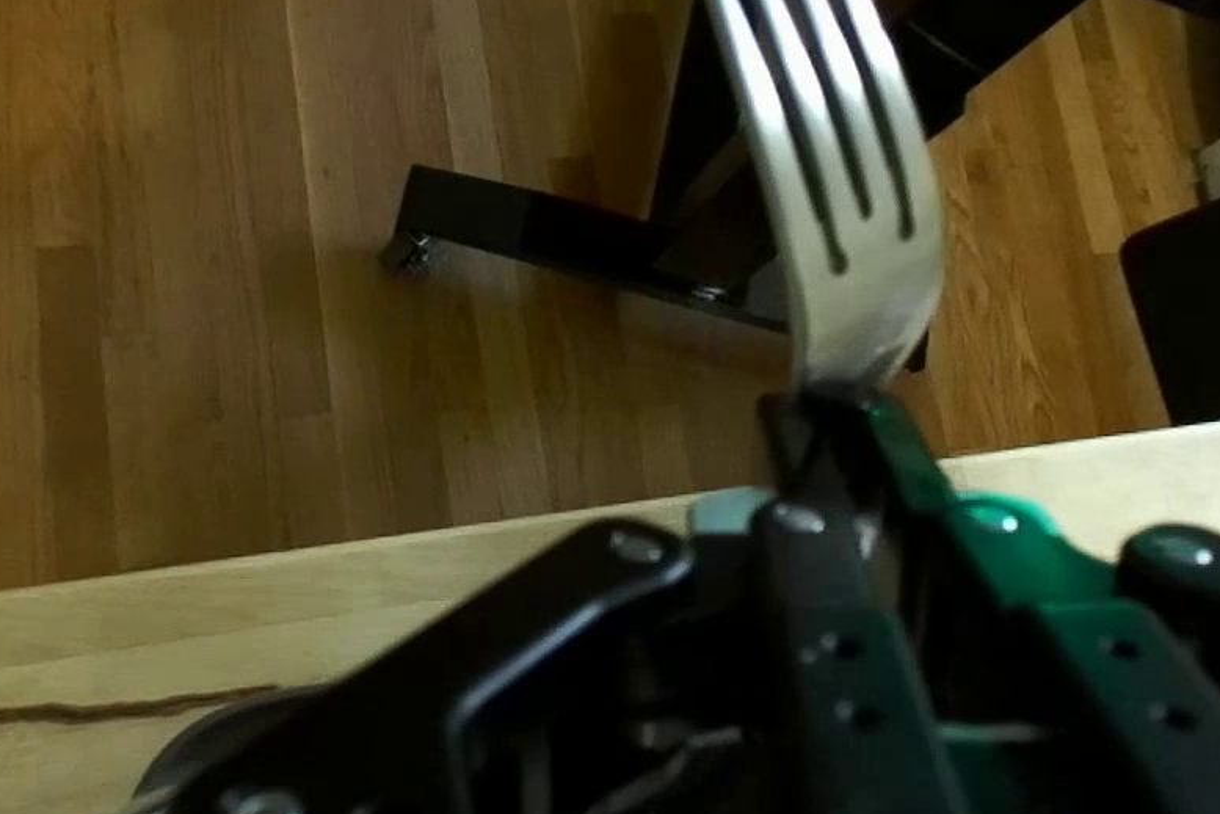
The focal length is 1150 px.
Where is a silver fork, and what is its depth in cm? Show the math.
Pixel: (836, 137)
Opposite edges: (754, 162), (917, 123)
Size in pixels = √((917 - 754)² + (162 - 123)²) = 168 px
Actual size ≈ 2.2 cm
Distance from the camera = focal length × actual size / size in pixels = 1150 × 2.2 / 168 = 15.1 cm
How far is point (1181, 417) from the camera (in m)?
1.498
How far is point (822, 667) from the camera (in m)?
0.094
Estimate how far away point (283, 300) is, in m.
1.275
